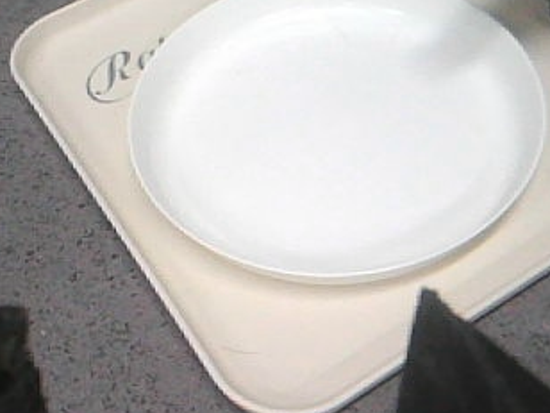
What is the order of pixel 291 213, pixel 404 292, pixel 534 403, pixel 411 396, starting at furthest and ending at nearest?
pixel 291 213, pixel 404 292, pixel 411 396, pixel 534 403

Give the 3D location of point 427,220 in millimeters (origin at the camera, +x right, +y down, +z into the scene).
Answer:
(63, 6, 369)

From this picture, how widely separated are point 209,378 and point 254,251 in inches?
2.25

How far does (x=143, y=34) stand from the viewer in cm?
45.9

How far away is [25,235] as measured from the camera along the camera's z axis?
38.7cm

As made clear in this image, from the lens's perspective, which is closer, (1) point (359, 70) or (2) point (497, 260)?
(2) point (497, 260)

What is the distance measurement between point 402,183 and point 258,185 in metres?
0.06

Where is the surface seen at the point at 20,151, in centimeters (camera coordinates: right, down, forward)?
(-12.3, -2.7, 41.8)

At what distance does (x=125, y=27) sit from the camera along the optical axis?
46.3cm

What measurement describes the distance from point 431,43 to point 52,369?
0.23 meters

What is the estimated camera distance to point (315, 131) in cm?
40.5

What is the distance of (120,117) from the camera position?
42.4 centimetres

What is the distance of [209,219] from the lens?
14.86 inches

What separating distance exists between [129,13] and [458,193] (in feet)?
0.68

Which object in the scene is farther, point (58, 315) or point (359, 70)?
point (359, 70)

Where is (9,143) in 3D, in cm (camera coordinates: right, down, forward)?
(-13.0, -3.1, 42.1)

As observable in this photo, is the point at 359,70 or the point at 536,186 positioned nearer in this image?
the point at 536,186

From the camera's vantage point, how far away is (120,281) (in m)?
0.37

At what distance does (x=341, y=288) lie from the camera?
357 mm

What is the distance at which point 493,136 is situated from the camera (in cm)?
39.2

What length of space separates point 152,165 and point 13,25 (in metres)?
0.15

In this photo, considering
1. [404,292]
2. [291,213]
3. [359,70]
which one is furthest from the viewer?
[359,70]

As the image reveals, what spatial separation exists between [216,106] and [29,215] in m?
0.10
